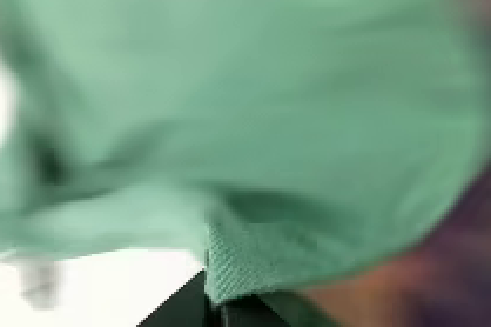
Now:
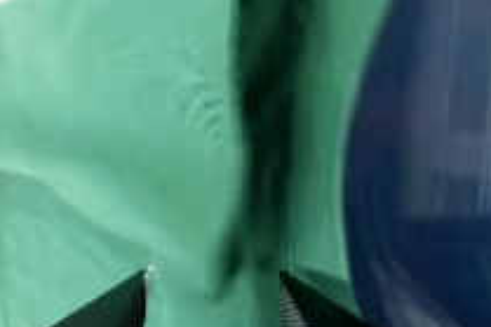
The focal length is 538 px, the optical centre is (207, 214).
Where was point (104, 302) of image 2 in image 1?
on the gripper
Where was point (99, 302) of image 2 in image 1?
on the gripper
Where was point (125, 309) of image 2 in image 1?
on the gripper
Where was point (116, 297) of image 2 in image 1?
on the gripper
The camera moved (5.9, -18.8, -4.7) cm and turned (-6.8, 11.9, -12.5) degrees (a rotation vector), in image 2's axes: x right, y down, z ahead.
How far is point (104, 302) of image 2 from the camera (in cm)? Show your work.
In image 1: it moves with the camera, so can't triangulate
Depth by eye ≈ 16.7 cm
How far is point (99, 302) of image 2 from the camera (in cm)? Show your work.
In image 1: it moves with the camera, so can't triangulate
Depth by eye ≈ 16.7 cm
